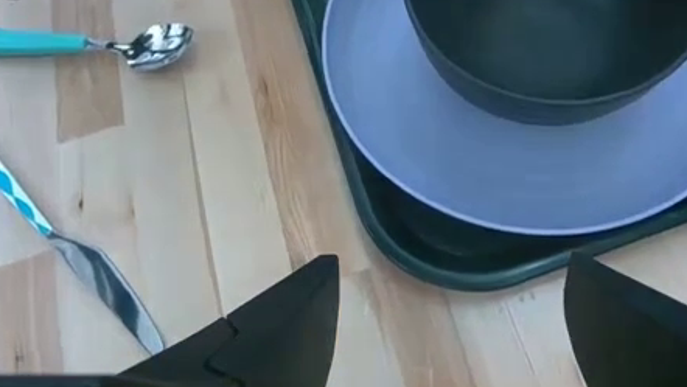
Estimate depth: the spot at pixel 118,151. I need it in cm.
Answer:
34.5 centimetres
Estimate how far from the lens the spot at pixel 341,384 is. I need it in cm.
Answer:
26.7 centimetres
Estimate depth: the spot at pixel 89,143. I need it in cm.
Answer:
35.1 centimetres
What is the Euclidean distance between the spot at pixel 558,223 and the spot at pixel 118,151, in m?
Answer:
0.276 metres
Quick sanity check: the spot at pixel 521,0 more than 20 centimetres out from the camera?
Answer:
yes
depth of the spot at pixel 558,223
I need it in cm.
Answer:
25.0 centimetres
